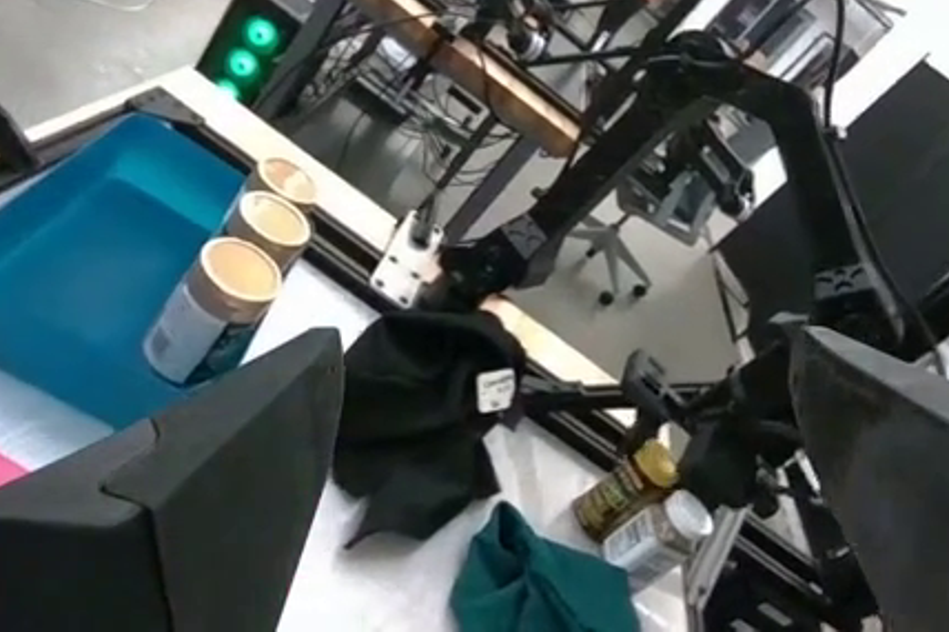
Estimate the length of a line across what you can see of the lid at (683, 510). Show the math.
Physical size ≈ 4.8 cm
Edge pixels: (669, 496), (708, 535)
Apparent size = √((708 - 669)² + (535 - 496)²) = 55 px
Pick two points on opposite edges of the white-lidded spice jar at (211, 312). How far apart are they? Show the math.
Physical size ≈ 6.1 cm
Edge pixels: (173, 290), (251, 336)
Apparent size = √((251 - 173)² + (336 - 290)²) = 91 px
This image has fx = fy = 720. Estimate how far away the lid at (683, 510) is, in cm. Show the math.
Distance = focal length · physical size / apparent size = 720 · 4.8 / 55 = 62.8 cm
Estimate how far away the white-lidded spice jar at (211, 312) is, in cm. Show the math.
Distance = focal length · physical size / apparent size = 720 · 6.1 / 91 = 48.3 cm
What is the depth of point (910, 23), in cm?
427.7
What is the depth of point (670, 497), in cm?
65.5
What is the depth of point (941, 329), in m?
0.677
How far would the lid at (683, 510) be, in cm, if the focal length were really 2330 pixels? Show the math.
Distance = focal length · physical size / apparent size = 2330 · 4.8 / 55 = 203.3 cm
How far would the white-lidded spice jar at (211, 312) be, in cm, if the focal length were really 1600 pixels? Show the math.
Distance = focal length · physical size / apparent size = 1600 · 6.1 / 91 = 107.3 cm
